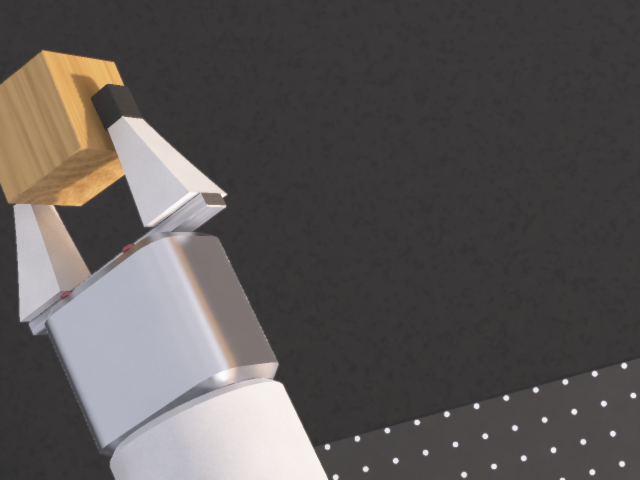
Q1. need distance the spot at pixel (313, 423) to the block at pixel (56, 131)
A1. 3 ft

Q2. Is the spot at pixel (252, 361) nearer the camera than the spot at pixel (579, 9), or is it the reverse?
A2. the spot at pixel (252, 361)

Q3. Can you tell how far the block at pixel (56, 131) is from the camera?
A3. 2 ft

